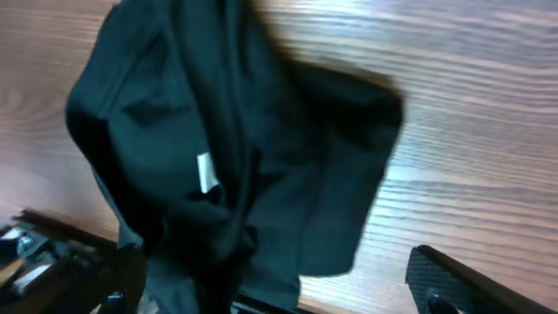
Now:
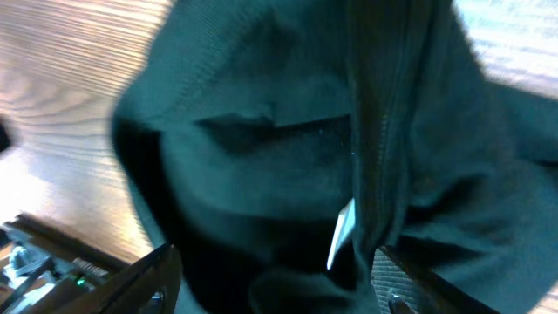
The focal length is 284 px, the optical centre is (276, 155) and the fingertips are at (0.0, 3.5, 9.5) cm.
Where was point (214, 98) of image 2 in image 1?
[129, 92]
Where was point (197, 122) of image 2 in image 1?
[123, 109]
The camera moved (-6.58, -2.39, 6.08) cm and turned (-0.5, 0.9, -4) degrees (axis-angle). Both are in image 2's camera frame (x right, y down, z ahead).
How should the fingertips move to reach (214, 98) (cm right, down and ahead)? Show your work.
In image 1: (129, 92)
Lens distortion: small
Corrected for the turn = (129, 92) rotated by (0.5, -0.9, 4) degrees = (128, 78)
Disparity in x = 128 − 214 = -86 px
Pixels from centre = 128 − 276 = -148 px
Depth = (focal length × move right − pixels from centre × move ahead) / disparity = (284 × (-6.58) − (-148) × 6.08) / (-86) = (-1868.72 − (-899.84)) / (-86) = -968.88 / (-86) = 11.3 cm
Right of the camera = (x − centre x) × depth / focal length = (214 − 276) × 11.3 / 284 = -2.5 cm
Down from the camera = (y − centre y) × depth / focal length = (98 − 155) × 11.3 / 284 = -2.3 cm
Offset = (right, down, depth) − fingertips = (-2.5, -2.3, 11.3) − (0.0, 3.5, 9.5) = (-2.5, -5.8, 1.8) cm
Would closing now pinch that exact spot? no
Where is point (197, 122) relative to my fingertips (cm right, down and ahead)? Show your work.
In image 1: (123, 109)
Lens distortion: small
Corrected for the turn = (123, 109) rotated by (0.5, -0.9, 4) degrees = (121, 95)
Disparity in x = 121 − 197 = -76 px
Pixels from centre = 121 − 276 = -155 px
Depth = (focal length × move right − pixels from centre × move ahead) / disparity = (284 × (-6.58) − (-155) × 6.08) / (-76) = (-1868.72 − (-942.4)) / (-76) = -926.32 / (-76) = 12.2 cm
Right of the camera = (x − centre x) × depth / focal length = (197 − 276) × 12.2 / 284 = -3.4 cm
Down from the camera = (y − centre y) × depth / focal length = (122 − 155) × 12.2 / 284 = -1.4 cm
Offset = (right, down, depth) − fingertips = (-3.4, -1.4, 12.2) − (0.0, 3.5, 9.5) = (-3.4, -4.9, 2.7) cm
Would closing now pinch that exact spot? no
